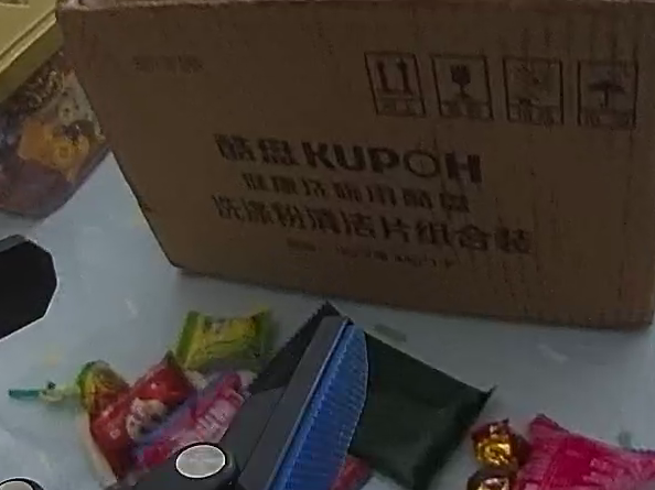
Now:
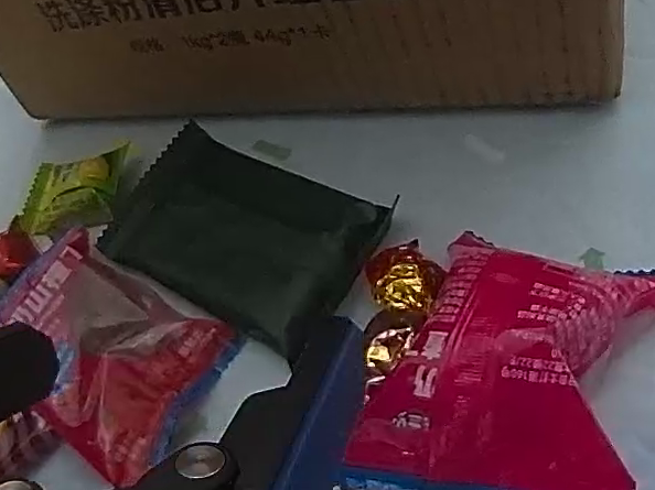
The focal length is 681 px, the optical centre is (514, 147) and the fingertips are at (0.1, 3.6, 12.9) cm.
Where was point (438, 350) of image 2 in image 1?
out of view
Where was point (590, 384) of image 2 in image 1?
out of view
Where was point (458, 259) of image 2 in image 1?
[540, 437]
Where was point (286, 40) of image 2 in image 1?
[418, 264]
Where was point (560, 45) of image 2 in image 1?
[616, 294]
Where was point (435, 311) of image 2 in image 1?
[525, 470]
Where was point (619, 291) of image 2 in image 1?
[642, 465]
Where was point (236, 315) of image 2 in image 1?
[372, 457]
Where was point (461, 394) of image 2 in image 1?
out of view
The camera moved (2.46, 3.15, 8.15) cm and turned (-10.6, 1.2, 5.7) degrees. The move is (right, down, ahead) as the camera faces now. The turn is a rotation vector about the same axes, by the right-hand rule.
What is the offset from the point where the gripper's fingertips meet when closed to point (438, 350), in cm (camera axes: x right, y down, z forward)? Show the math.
Same point in image 1: out of view, so can't triangulate
Depth by eye ≈ 12.6 cm
Right of the camera ≈ -1.5 cm
Down from the camera ≈ 3.9 cm
From the fingertips = (right, down, depth) - fingertips = (-1.5, 3.9, 12.6) - (0.1, 3.6, 12.9) = (-1.6, 0.3, -0.3) cm
Between the fingers? yes
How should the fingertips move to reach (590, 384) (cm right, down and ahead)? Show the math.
Same point in image 1: out of view, so can't triangulate
Depth by eye ≈ 15.0 cm
Right of the camera ≈ 1.7 cm
Down from the camera ≈ 5.5 cm
From the fingertips = (right, down, depth) - fingertips = (1.7, 5.5, 15.0) - (0.1, 3.6, 12.9) = (1.6, 1.9, 2.1) cm
Between the fingers? no
